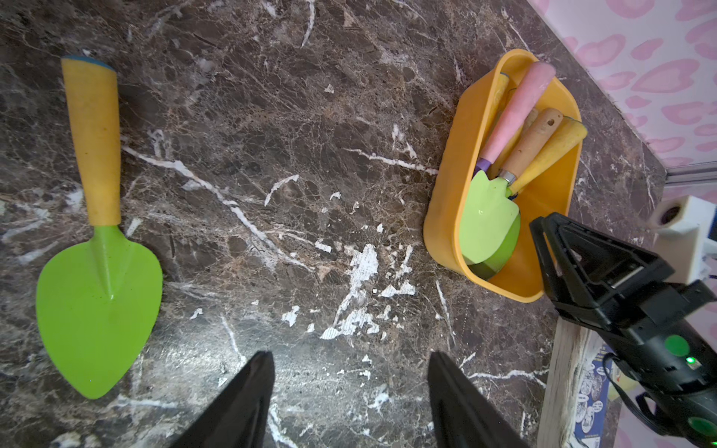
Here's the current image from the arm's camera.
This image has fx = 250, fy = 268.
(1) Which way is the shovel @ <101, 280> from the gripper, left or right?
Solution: left
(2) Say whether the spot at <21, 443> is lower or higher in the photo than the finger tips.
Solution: lower
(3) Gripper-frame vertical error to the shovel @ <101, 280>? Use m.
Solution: down 0.031
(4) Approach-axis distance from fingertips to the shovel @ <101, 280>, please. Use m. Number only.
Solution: 0.085
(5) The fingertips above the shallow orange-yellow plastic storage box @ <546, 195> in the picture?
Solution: no
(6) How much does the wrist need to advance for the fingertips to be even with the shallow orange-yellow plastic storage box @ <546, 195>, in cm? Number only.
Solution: 23.8
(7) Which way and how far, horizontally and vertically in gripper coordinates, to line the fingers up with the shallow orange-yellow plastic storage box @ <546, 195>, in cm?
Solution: right 25.2, then down 2.6
